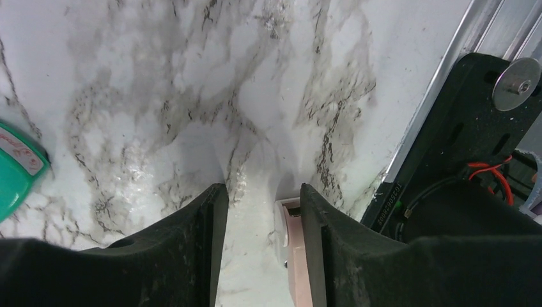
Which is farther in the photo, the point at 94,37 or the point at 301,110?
the point at 301,110

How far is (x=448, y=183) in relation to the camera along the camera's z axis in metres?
0.169

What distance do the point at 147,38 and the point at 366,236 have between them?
10.9 cm

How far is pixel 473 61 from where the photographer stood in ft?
0.478

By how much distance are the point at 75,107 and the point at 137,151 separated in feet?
0.102

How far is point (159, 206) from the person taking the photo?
0.150m

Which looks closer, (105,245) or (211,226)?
(211,226)

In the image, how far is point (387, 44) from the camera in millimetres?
136

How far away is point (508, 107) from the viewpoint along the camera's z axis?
6.41 inches

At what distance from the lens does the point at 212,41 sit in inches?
4.63

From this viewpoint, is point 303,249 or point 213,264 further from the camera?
point 303,249

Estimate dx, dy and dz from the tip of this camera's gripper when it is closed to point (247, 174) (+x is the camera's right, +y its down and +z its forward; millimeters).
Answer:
(-9, -8, 4)

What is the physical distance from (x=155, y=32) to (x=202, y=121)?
42mm

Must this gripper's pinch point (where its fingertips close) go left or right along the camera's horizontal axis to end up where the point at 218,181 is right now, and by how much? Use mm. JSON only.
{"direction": "left", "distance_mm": 24}

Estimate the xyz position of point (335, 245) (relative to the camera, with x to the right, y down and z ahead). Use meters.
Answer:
(0.015, 0.022, 0.068)

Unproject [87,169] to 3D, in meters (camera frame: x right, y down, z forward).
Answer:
(-0.088, 0.007, 0.131)

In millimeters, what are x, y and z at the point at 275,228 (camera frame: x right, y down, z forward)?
(2, 47, 177)

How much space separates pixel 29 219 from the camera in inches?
5.36

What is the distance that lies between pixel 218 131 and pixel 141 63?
4.5 centimetres

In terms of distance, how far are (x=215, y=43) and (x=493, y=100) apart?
6.21 inches

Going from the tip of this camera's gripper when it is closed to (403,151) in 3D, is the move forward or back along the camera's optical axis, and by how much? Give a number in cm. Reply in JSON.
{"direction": "forward", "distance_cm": 2.2}

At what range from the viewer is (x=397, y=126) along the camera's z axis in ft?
0.527

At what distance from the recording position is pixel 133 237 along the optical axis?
7.9 cm

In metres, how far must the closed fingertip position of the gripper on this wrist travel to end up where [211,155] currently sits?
0.033

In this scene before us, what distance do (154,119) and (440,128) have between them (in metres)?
0.156
